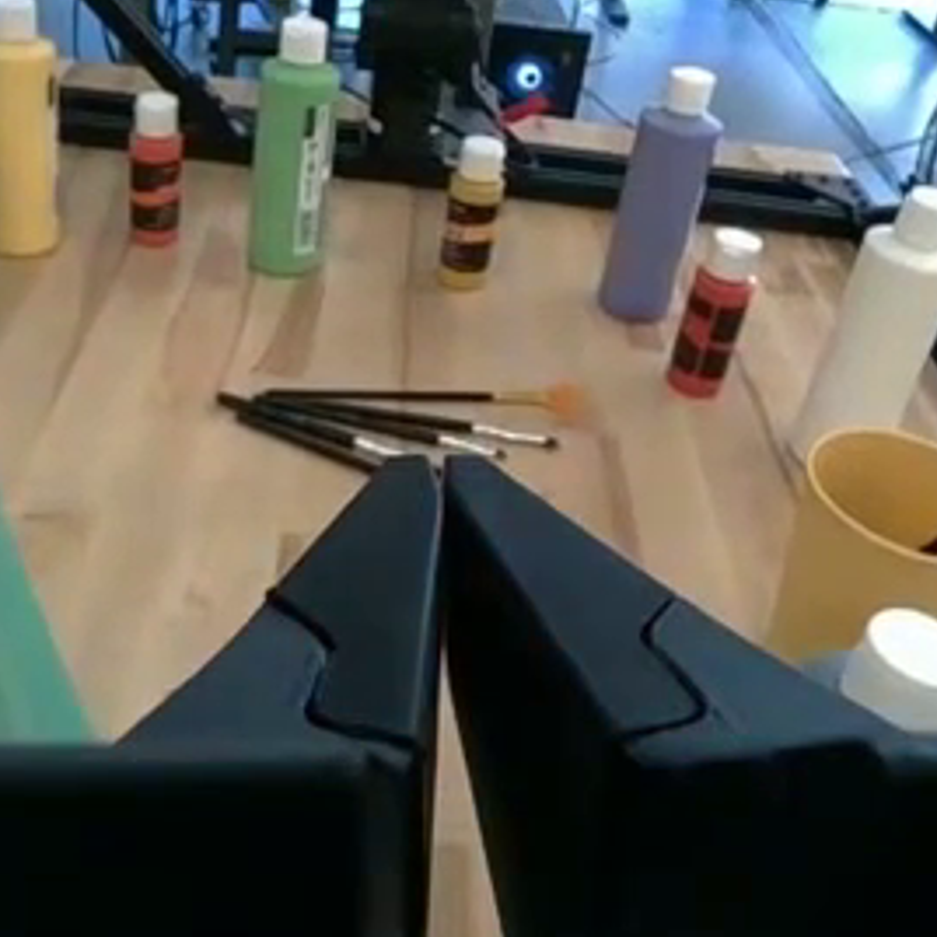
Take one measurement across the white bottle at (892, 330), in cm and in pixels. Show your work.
Physical size ≈ 4.7 cm
Edges: (841, 311), (932, 346)
Size in pixels = √((932 − 841)² + (346 − 311)²) = 97 px
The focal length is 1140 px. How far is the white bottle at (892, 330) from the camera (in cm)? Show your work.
Distance = focal length × physical size / size in pixels = 1140 × 4.7 / 97 = 55.2 cm
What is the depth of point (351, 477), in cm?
58.3
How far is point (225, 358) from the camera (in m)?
0.662
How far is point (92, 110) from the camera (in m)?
0.921
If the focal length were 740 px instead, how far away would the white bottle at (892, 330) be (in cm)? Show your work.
Distance = focal length × physical size / size in pixels = 740 × 4.7 / 97 = 35.9 cm
